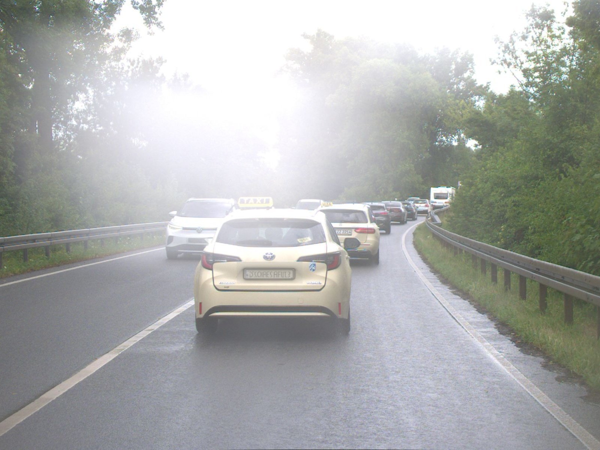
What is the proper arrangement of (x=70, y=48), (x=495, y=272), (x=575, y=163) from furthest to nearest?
(x=70, y=48), (x=575, y=163), (x=495, y=272)

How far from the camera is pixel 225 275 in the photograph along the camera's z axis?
1355 centimetres

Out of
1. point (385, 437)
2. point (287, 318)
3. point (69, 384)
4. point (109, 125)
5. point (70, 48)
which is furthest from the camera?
point (109, 125)

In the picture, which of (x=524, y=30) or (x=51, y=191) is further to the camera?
(x=524, y=30)

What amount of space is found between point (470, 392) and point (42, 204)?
97.8ft

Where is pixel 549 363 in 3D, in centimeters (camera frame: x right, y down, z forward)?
(243, 134, 1247)

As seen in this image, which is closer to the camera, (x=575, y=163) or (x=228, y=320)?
(x=228, y=320)

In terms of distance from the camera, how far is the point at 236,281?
1350 cm

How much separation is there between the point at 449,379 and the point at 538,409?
176 centimetres

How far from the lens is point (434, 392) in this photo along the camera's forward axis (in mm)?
10310

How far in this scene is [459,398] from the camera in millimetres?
10102

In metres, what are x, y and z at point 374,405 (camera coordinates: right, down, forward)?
(0.56, 1.35, 9.63)

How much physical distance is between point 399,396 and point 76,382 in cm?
272

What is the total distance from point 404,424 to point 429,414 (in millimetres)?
428

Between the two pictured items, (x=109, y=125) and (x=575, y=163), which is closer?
(x=575, y=163)

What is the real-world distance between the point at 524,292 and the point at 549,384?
10649mm

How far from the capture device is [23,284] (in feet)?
75.6

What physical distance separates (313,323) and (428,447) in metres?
5.70

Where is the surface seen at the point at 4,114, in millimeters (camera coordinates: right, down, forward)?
(-7446, -2776, 32523)

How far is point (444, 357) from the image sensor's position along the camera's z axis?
12.7 m

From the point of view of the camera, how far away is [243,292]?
13.5 m

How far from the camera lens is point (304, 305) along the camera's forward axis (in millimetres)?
13429

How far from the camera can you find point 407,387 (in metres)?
10.4
